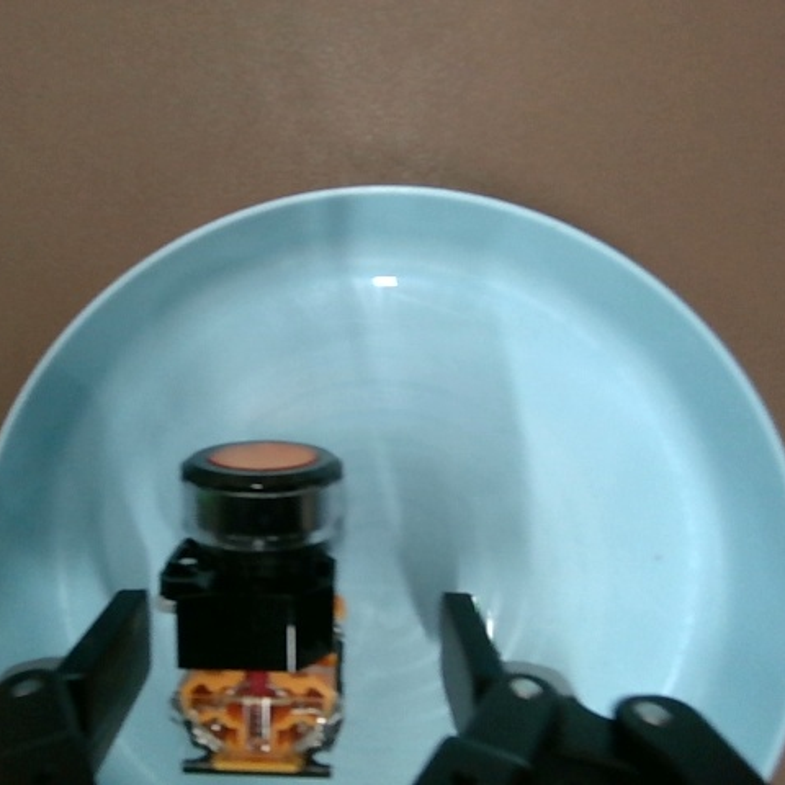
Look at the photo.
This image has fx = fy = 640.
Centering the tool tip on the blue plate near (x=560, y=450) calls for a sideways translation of 64 mm to the right.
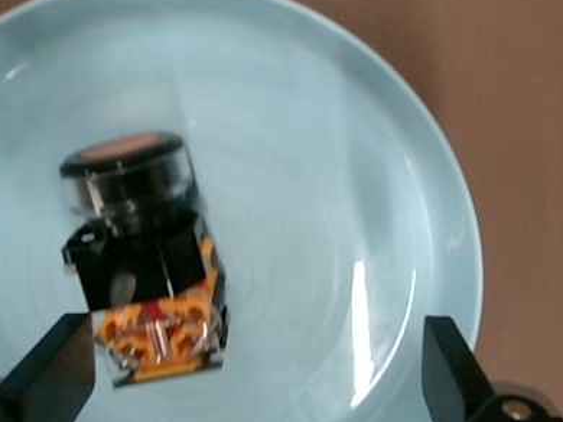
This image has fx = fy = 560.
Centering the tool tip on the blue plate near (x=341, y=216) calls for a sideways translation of 26 mm to the right.
